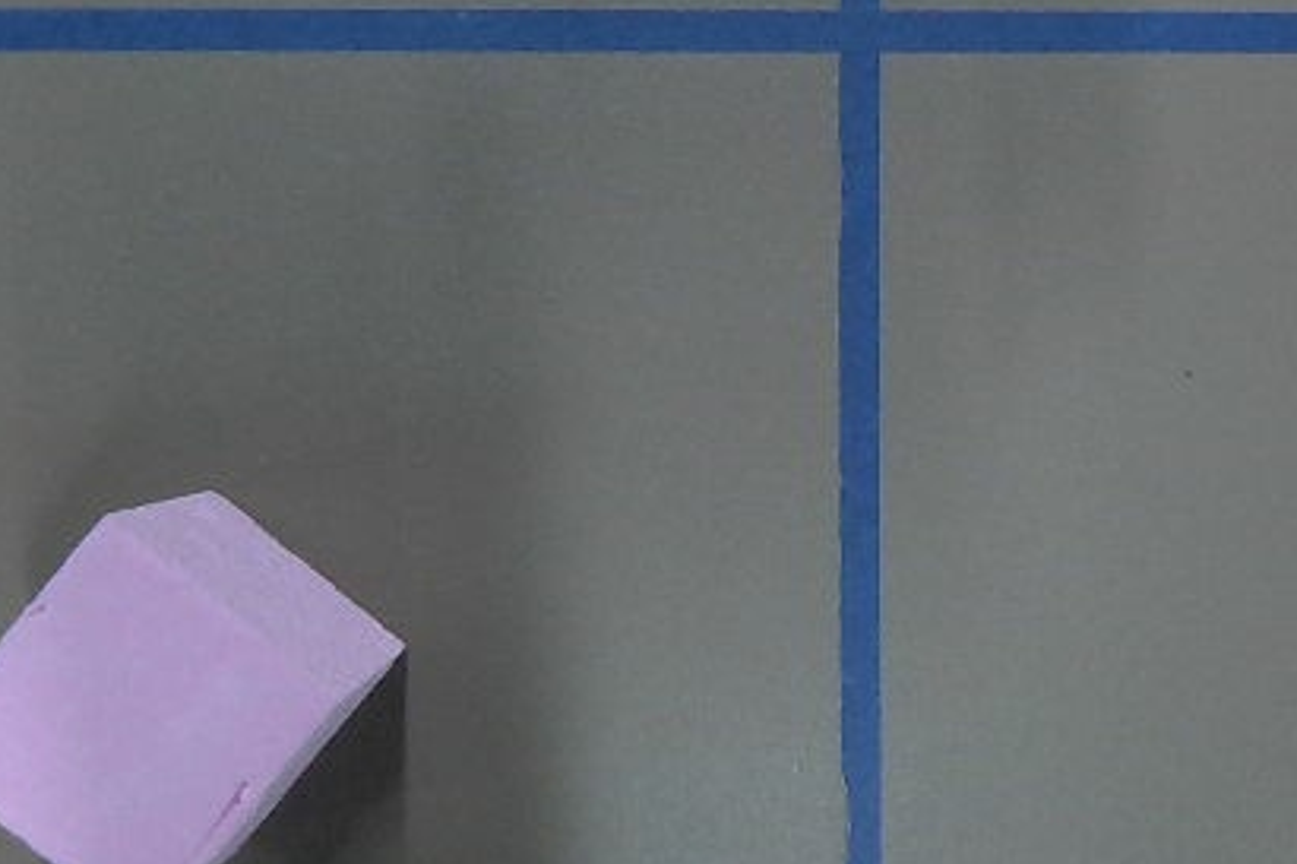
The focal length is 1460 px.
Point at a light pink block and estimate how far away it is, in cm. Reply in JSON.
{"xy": [147, 710], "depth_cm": 28.8}
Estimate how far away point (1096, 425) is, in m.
0.357
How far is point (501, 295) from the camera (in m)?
0.350
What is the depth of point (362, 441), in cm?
35.0
